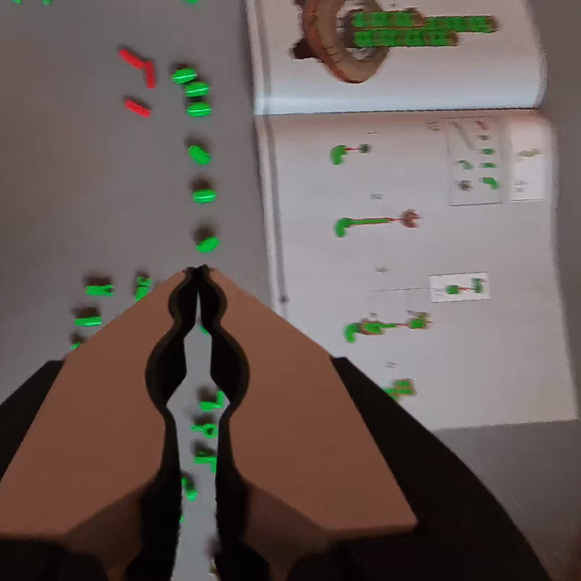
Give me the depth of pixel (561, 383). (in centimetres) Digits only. 31.0
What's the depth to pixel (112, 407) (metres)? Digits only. 0.079
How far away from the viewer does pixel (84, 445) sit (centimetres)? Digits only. 7.0
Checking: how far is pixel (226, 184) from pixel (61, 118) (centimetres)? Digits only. 10.5
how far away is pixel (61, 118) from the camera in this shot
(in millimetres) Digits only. 256
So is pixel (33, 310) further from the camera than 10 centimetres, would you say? yes
